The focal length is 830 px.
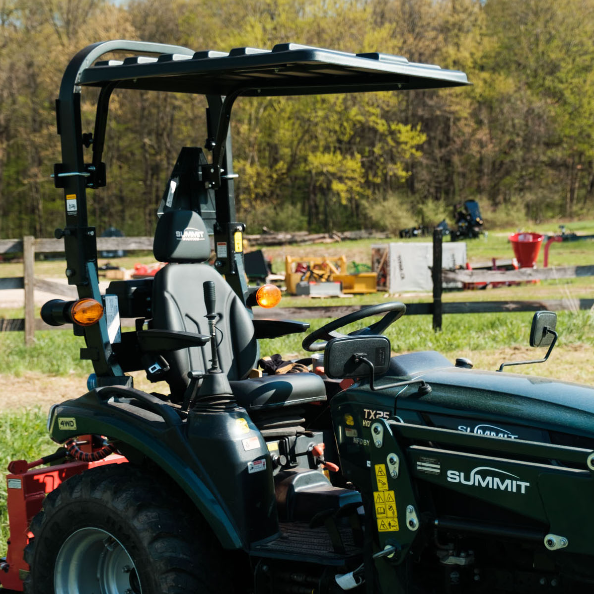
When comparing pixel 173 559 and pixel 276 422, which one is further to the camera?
pixel 276 422

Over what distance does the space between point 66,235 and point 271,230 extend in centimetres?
3299

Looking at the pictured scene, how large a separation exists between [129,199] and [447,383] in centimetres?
3910

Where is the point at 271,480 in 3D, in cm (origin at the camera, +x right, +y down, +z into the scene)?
(-9, 66, 298)

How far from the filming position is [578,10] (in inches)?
1634

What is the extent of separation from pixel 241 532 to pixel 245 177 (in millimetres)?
34161

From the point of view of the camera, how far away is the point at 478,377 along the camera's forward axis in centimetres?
282

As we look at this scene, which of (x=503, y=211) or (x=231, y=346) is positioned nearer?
(x=231, y=346)

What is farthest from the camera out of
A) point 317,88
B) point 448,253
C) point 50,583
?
point 448,253

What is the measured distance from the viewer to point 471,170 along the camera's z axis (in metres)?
44.5

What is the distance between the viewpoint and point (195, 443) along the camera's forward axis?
2.93m

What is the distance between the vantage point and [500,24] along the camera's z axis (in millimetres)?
44125

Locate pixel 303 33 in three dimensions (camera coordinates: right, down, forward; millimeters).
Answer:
(273, -11558, 36125)

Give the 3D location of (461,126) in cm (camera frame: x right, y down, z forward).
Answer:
(832, -860, 4155)

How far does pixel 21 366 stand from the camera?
884 cm

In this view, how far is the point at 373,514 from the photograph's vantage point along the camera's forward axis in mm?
2698

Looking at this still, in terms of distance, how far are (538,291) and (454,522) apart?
16.1m

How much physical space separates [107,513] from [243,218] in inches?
1330

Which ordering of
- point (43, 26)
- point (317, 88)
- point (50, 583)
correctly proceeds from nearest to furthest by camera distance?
point (50, 583) < point (317, 88) < point (43, 26)

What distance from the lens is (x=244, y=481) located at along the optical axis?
2863mm

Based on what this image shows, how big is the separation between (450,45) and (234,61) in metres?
41.2

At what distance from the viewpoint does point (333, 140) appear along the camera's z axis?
127ft

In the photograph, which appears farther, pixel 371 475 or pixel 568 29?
pixel 568 29
